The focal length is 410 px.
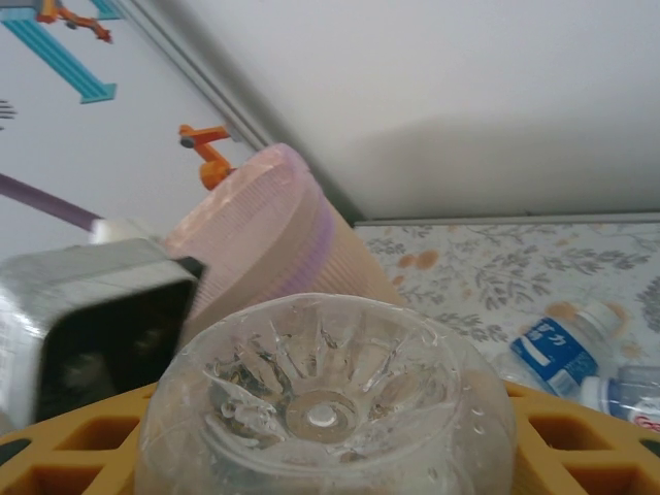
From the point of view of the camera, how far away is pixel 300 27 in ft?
1.881

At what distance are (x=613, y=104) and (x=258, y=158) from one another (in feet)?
1.249

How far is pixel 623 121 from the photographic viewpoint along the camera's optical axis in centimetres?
42.2

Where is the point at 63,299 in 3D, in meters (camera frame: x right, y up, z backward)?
(-0.065, -0.013, -0.098)

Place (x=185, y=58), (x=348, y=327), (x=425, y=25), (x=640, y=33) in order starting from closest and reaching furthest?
(x=348, y=327)
(x=640, y=33)
(x=425, y=25)
(x=185, y=58)

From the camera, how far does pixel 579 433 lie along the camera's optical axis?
0.069 metres

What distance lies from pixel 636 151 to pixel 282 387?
0.518 metres

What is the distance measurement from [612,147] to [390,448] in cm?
51.9

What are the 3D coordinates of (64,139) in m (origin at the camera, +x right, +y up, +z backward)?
(-0.397, 0.159, -0.599)

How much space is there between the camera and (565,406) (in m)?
0.073

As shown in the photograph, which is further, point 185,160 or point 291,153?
point 185,160

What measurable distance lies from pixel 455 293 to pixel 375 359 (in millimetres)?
500

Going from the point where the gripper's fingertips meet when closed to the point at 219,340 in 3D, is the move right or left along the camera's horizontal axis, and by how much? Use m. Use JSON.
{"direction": "left", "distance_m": 0.023}

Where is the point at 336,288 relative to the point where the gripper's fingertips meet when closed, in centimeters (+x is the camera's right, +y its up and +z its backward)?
(0.4, 0.1, -22.8)

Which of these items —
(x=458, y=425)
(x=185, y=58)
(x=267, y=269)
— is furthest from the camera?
(x=185, y=58)

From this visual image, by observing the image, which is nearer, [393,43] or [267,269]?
[267,269]

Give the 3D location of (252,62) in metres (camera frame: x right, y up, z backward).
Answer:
(-0.136, 0.317, -0.696)

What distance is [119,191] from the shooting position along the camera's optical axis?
2.113ft

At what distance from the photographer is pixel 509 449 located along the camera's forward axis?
2.44 inches

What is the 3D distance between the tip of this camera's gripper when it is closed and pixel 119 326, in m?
0.061

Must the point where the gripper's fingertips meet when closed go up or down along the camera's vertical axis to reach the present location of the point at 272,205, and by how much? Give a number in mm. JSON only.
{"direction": "up", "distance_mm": 85}

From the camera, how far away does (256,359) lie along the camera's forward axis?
0.257 ft

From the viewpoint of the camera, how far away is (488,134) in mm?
534

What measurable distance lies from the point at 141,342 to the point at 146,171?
0.621 m

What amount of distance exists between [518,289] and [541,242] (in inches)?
2.89

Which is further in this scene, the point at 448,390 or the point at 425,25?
the point at 425,25

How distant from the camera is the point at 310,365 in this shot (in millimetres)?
78
